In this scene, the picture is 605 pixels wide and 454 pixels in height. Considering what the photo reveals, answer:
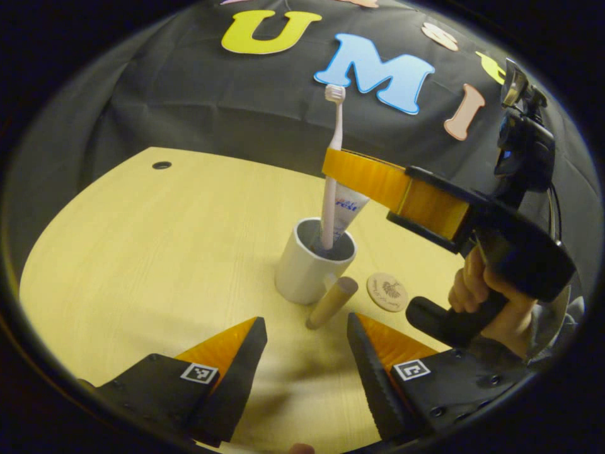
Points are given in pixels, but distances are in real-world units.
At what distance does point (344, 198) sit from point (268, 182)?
38.9 centimetres

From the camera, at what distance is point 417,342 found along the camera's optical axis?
0.292ft

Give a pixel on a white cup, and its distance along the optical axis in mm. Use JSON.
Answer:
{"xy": [307, 268], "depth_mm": 228}

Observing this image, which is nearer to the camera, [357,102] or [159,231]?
[159,231]

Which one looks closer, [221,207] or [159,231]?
[159,231]

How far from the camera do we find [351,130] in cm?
59.9

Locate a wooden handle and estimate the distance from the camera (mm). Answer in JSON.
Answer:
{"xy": [331, 302], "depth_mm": 195}

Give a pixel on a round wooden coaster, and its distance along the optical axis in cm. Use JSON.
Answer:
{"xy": [387, 291], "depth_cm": 33.5}

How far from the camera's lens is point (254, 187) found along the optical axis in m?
0.501

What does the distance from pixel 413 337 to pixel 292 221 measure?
1.179ft

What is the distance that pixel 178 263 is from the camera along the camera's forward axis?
254mm

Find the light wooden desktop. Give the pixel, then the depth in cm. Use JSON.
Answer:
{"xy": [153, 252], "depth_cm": 24.8}

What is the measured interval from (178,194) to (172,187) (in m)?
0.040

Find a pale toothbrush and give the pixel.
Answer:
(331,183)

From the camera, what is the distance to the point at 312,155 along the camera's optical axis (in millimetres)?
646

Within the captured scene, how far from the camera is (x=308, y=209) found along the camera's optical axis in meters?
0.491

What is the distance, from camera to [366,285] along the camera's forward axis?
0.340 metres

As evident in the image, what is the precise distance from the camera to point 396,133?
603 millimetres

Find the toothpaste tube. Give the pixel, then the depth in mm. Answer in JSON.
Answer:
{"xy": [348, 211], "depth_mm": 210}

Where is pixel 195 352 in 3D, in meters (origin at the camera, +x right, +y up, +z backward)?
(-0.062, -0.082, -0.082)

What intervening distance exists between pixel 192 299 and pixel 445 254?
2.349ft

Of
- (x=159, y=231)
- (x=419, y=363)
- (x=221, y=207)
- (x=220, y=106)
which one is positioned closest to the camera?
(x=419, y=363)

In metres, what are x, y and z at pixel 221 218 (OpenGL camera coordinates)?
(-0.155, 0.019, -0.365)
